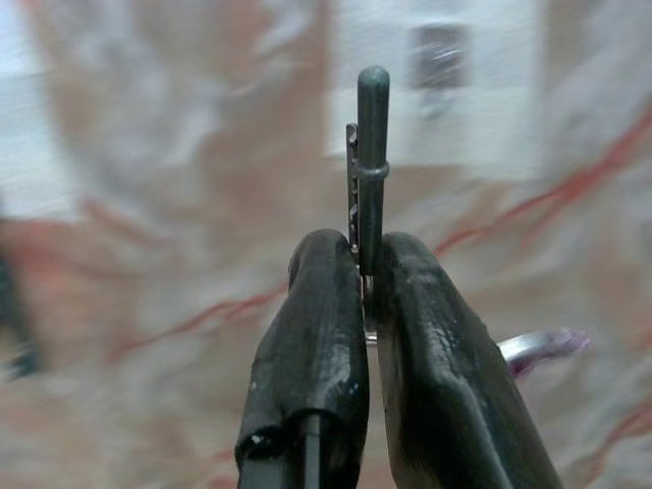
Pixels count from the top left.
What's the distance between the blurred hook seen at 440,57 and the dark key seen at 369,131 in centimeters? Answer in JSON. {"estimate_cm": 12.7}
Estimate the distance between the camera and the dark key seen at 369,131. (in centimeters) Answer in JSON. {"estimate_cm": 7.8}
Which of these two is further from the camera: pixel 33,386, pixel 531,316? Answer in JSON. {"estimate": "pixel 531,316"}
Tell me how far it is between pixel 33,386 and pixel 308,91. (in centimeters) Answer in JSON. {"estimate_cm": 20.5}
Let me know the depth of the blurred hook seen at 440,57. (in centimeters) Answer in JSON. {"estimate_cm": 18.1}
What's the depth of pixel 308,91 in this frame in centimeters? Answer in JSON. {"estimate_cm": 18.0}
